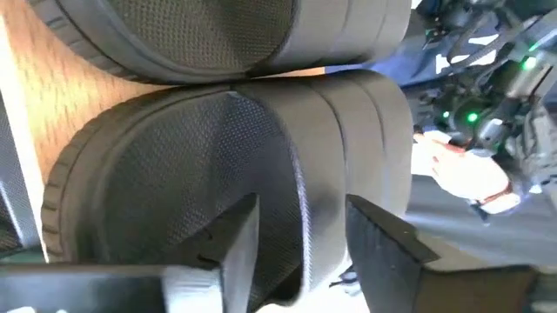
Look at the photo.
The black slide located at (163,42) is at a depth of 8 centimeters.
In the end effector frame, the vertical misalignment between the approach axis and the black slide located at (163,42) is 6 centimeters up.
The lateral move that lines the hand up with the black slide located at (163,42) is 4 centimeters left.
